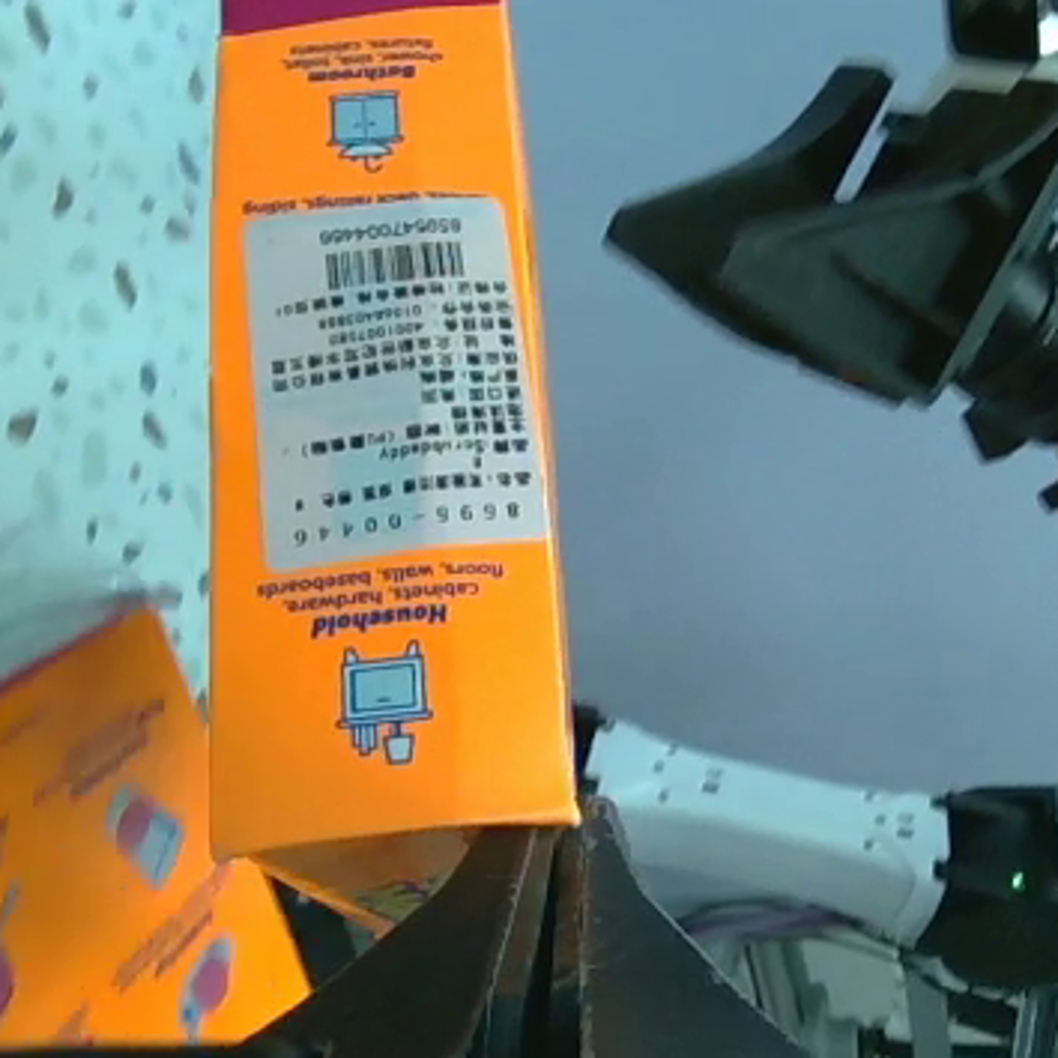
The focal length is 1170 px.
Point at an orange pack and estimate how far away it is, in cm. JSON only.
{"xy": [390, 632], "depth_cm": 12.8}
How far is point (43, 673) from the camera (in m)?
0.214
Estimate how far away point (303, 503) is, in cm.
13.2
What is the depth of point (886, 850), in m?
0.592
